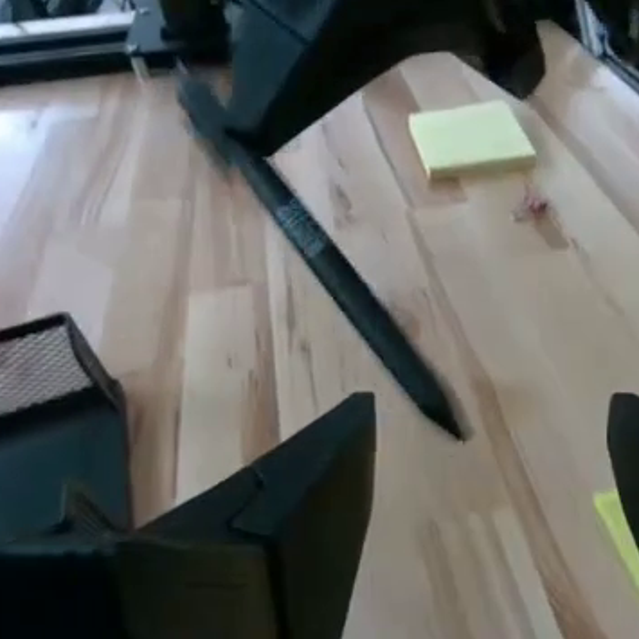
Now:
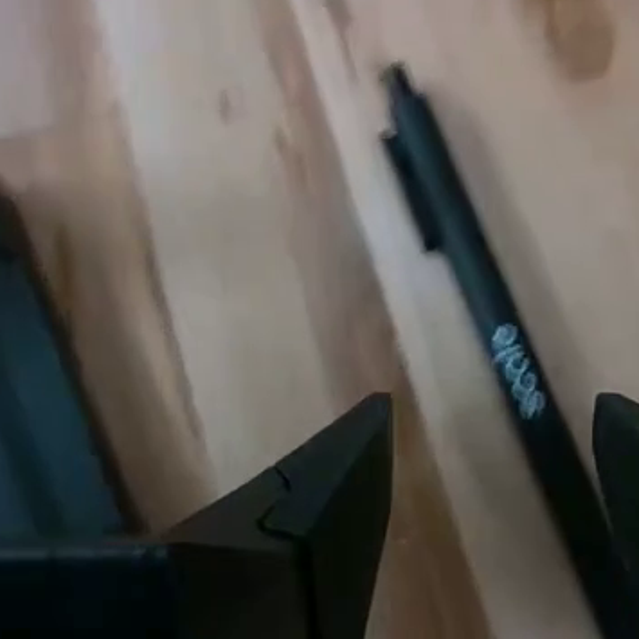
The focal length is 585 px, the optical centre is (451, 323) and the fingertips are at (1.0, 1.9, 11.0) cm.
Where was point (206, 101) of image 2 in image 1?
[222, 358]
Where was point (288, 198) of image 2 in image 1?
[247, 399]
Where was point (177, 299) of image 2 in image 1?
[183, 440]
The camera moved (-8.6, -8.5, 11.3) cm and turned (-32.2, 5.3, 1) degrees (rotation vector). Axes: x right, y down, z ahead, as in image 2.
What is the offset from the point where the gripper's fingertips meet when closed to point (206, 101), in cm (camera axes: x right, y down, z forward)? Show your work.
Match in image 1: (222, 358)
Lens distortion: small
With the camera's turn undone = (222, 358) rotated by (32.2, -5.3, -1) degrees = (116, 0)
Parallax in y = 0 − 101 = -101 px
Pixels from centre = 0 − 323 = -323 px
Depth = (focal length × move down − pixels from centre × move ahead) ÷ parallax = (585 × (-8.5) − (-323) × 11.3) ÷ (-101) = (-4972.5 − (-3649.9)) ÷ (-101) = -1322.6 ÷ (-101) = 13.1 cm
Right of the camera = (x − centre x) × depth ÷ focal length = (206 − 451) × 13.1 ÷ 585 = -5.5 cm
Down from the camera = (y − centre y) × depth ÷ focal length = (101 − 323) × 13.1 ÷ 585 = -5.0 cm
From the fingertips = (right, down, depth) − fingertips = (-5.5, -5.0, 13.1) − (1.0, 1.9, 11.0) = (-6.5, -6.9, 2.1) cm
Would closing now pinch that exact spot? no
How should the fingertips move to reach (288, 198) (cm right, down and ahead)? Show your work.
Match in image 1: (247, 399)
Lens distortion: small
With the camera's turn undone = (247, 399) rotated by (32.2, -5.3, -1) degrees = (159, 53)
Parallax in y = 53 − 198 = -145 px
Pixels from centre = 53 − 323 = -270 px
Depth = (focal length × move down − pixels from centre × move ahead) ÷ parallax = (585 × (-8.5) − (-270) × 11.3) ÷ (-145) = (-4972.5 − (-3051)) ÷ (-145) = -1921.5 ÷ (-145) = 13.3 cm
Right of the camera = (x − centre x) × depth ÷ focal length = (288 − 451) × 13.3 ÷ 585 = -3.7 cm
Down from the camera = (y − centre y) × depth ÷ focal length = (198 − 323) × 13.3 ÷ 585 = -2.8 cm
From the fingertips = (right, down, depth) − fingertips = (-3.7, -2.8, 13.3) − (1.0, 1.9, 11.0) = (-4.7, -4.7, 2.3) cm
Would closing now pinch that exact spot? no
